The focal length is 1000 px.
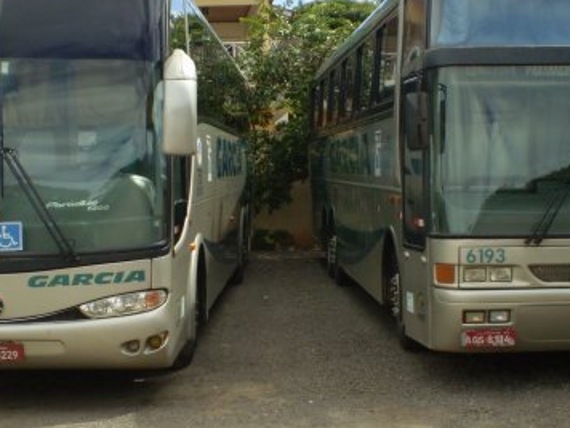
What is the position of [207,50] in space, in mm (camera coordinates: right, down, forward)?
(-834, -1753, 10777)

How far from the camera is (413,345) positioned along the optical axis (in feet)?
29.8

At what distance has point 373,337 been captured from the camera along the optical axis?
10.0 m

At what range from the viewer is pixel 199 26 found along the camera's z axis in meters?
10.0

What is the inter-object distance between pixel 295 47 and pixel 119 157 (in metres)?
12.5

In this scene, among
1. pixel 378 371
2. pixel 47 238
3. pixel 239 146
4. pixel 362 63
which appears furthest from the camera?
pixel 239 146

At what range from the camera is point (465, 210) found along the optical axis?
7.37 metres

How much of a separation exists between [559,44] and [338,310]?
5.25 metres

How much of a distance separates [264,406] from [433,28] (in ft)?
10.1

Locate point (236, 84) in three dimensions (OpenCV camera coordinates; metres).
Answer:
(-0.73, -1.94, 15.01)

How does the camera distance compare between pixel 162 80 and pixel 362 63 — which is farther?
pixel 362 63

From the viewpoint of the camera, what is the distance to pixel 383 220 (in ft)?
31.5

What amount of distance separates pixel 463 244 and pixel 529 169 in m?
0.74

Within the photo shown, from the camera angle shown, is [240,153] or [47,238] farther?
[240,153]

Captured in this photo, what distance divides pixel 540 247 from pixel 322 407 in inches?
77.7

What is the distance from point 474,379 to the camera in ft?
26.4

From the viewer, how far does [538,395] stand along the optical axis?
293 inches

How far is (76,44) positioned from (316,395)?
3.16 meters

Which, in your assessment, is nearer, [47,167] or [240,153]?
[47,167]

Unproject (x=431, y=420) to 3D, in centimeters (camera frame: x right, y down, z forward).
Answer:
(101, 142, 686)

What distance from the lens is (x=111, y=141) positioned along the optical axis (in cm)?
706

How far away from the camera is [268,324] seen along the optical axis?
434 inches

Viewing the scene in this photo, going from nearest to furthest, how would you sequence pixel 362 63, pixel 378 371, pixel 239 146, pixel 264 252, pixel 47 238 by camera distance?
pixel 47 238, pixel 378 371, pixel 362 63, pixel 239 146, pixel 264 252
